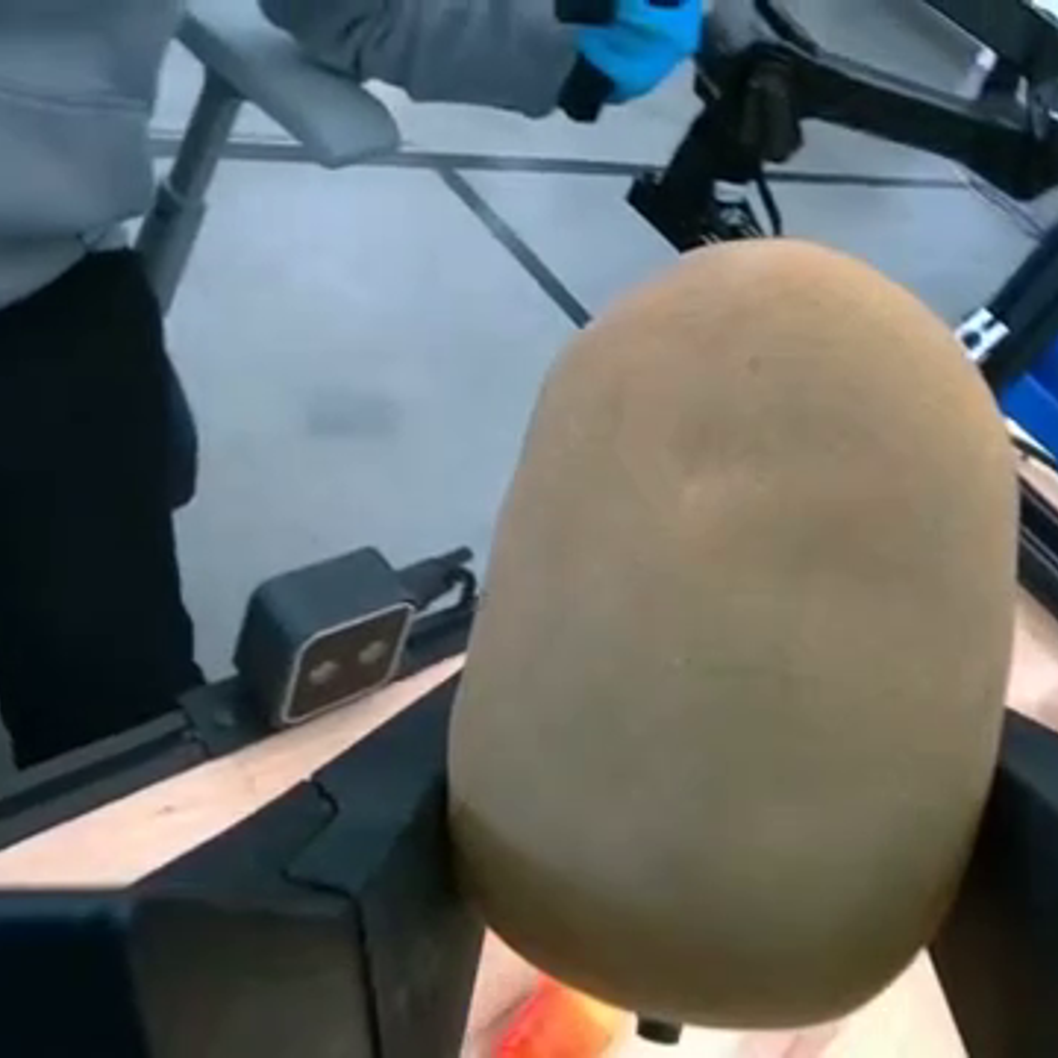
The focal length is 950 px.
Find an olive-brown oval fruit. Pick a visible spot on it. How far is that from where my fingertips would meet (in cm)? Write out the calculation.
Where the fingertips would meet: pixel (679, 696), depth ≈ 10.9 cm
Olive-brown oval fruit: pixel (733, 615), depth ≈ 7.3 cm
Forward = object depth - fingertip depth = 7.3 - 10.9 = -3.6 cm
Right of the fingertips ≈ 0.1 cm
Down from the fingertips ≈ -1.2 cm
Total distance = √(forward² + right² + down²) = √((-3.6)² + 0.1² + (-1.2)²) = 3.8 cm
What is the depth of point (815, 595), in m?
0.073
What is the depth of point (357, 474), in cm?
158.3
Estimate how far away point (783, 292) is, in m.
0.078
